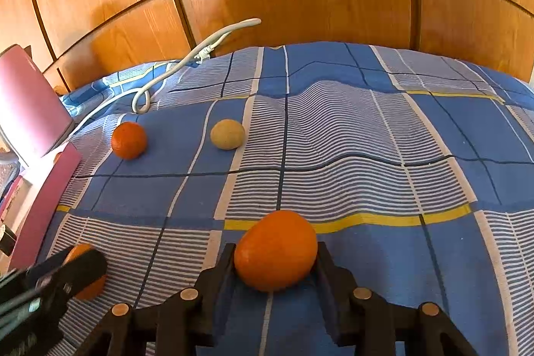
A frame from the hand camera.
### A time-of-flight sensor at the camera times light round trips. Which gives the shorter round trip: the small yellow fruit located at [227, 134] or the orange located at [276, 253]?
The orange.

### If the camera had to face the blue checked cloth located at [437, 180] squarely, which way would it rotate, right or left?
Right.

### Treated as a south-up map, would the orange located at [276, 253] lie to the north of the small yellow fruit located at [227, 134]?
Yes.

